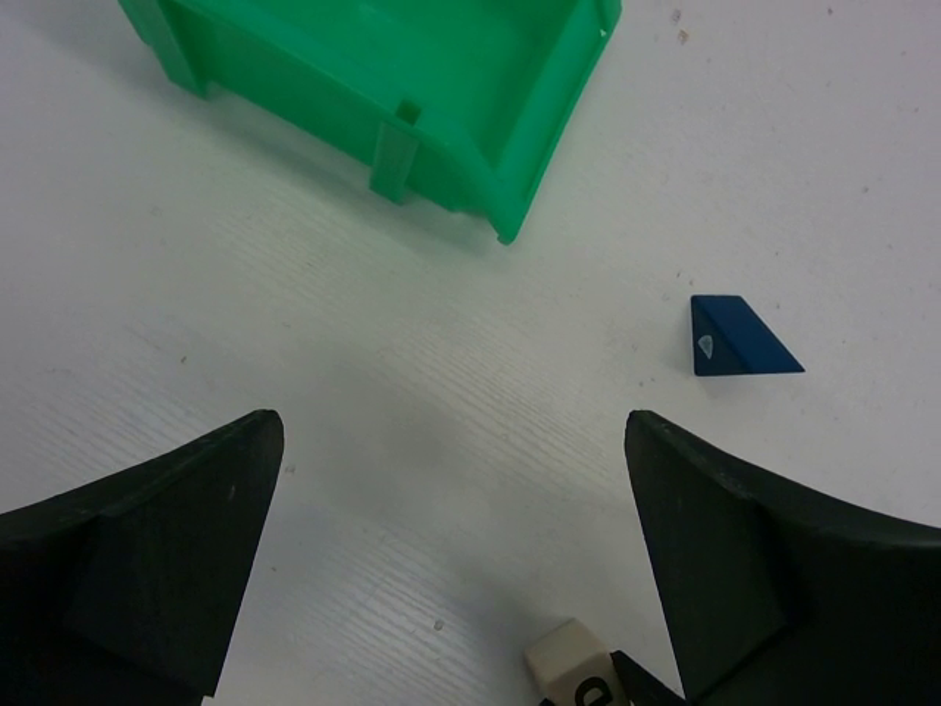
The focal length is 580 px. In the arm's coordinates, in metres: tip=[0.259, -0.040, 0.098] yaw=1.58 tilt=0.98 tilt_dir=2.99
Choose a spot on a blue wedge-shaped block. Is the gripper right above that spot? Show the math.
Blue wedge-shaped block: pixel (732, 344)
Going straight down, the gripper lands at: (402, 441)
Offset right in the picture ≈ 0.146 m
Offset up in the picture ≈ 0.043 m
Picture right, in the arm's axes = (cos(yaw), sin(yaw)) = (cos(1.58), sin(1.58)) = (-0.009, 1.000)
Picture up, in the arm's axes = (-sin(yaw), cos(yaw)) = (-1.000, -0.009)
Move = offset right · picture right + offset up · picture up = 0.146 · (-0.009, 1.000) + 0.043 · (-1.000, -0.009) = (-0.044, 0.146) m
New position = tip + move = (0.259, -0.040) + (-0.044, 0.146) = (0.215, 0.106) m
Length of the move = √((-0.044)² + 0.146²) = 0.152 m
Lined up (within 0.02 m)? 0.152 ≥ 0.02, so no
